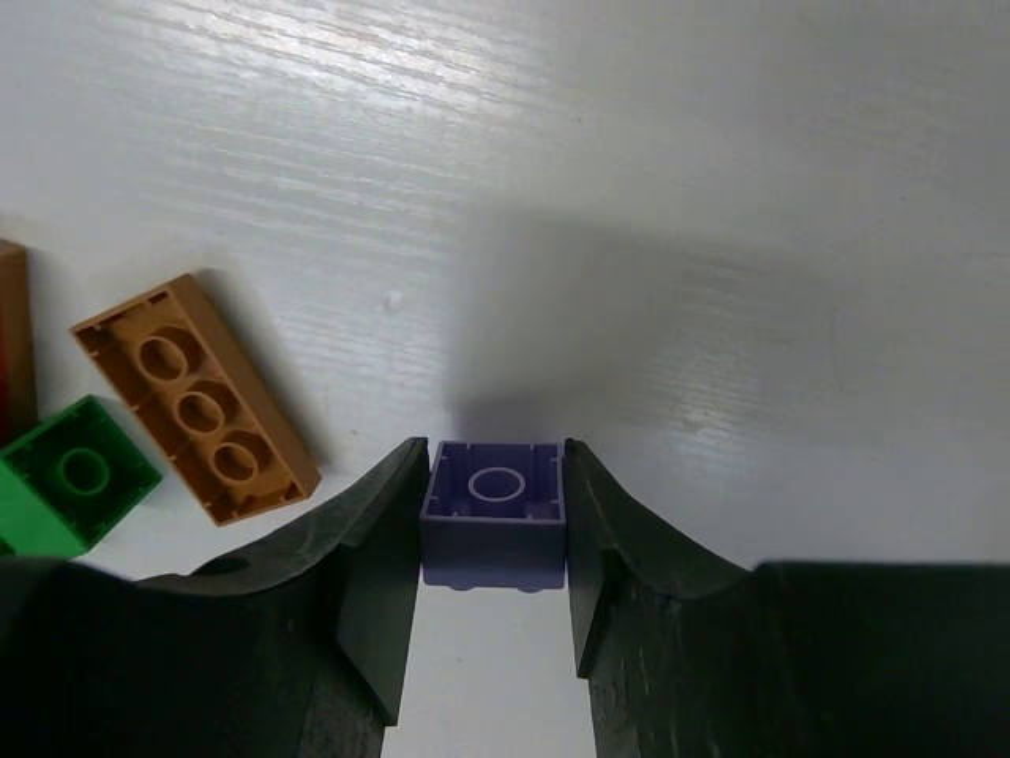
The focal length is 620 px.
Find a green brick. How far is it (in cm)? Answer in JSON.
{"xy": [74, 474], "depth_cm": 16.1}
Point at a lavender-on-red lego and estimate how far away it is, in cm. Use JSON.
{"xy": [493, 517], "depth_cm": 13.4}
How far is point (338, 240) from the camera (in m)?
0.145
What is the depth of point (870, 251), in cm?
13.6
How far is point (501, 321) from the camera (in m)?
0.150
